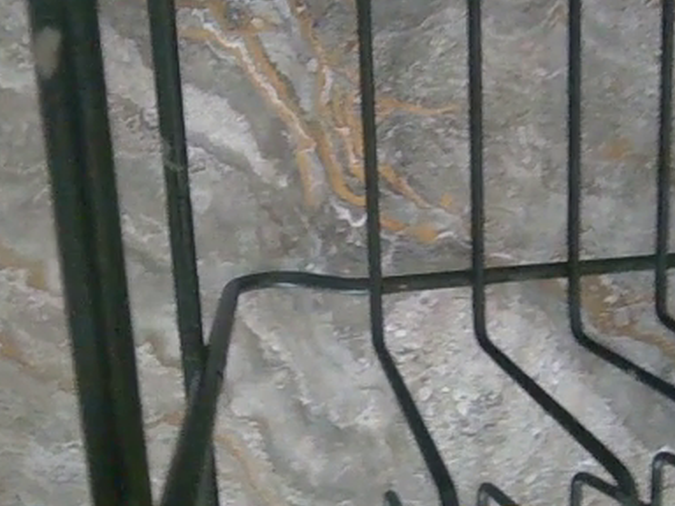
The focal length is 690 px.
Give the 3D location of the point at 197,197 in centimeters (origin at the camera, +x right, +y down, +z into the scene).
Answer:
(-3.4, -1.3, 17.1)

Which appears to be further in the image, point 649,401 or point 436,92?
point 649,401

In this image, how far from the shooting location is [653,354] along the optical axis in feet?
0.689

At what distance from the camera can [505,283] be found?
19.5 cm

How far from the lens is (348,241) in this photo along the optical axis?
0.597ft

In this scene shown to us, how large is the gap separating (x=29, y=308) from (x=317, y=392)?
76mm

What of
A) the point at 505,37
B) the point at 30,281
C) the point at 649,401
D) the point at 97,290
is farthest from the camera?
the point at 649,401

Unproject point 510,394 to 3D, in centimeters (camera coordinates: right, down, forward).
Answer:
(5.0, 4.1, 19.9)

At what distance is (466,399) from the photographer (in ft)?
0.643

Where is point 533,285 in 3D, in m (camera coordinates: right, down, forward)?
(0.056, 0.009, 0.197)

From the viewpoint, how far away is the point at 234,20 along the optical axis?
0.168m

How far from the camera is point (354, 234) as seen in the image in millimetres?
182

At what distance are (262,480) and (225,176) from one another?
8.2cm

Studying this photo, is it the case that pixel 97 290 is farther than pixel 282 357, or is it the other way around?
pixel 282 357

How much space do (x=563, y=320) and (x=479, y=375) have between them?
30mm

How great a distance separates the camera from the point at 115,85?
0.163 metres

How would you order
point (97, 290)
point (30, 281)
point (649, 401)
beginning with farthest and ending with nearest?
point (649, 401), point (30, 281), point (97, 290)

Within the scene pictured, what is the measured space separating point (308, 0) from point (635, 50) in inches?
3.70

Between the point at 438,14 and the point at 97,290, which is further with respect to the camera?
the point at 438,14

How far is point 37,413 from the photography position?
0.167 metres

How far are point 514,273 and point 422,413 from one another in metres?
0.047

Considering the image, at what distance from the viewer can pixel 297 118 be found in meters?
0.175
